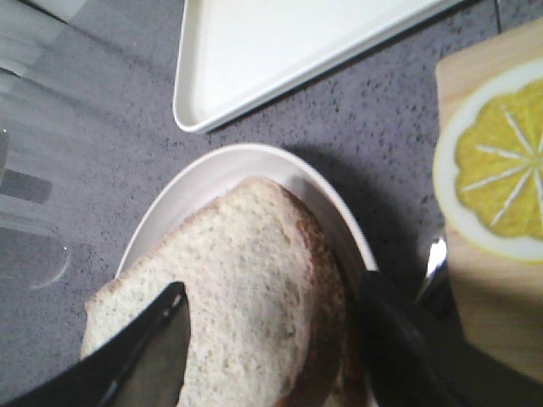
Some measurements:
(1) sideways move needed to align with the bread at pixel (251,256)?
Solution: 1.0cm to the left
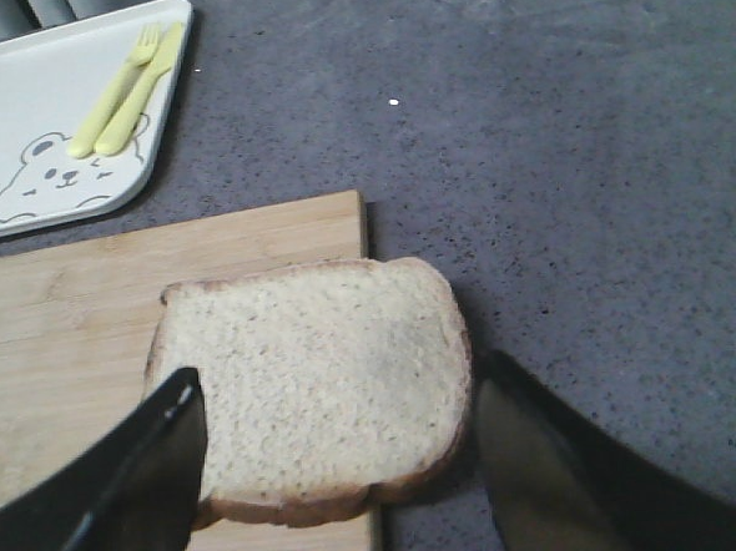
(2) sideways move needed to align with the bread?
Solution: 0.4cm to the left
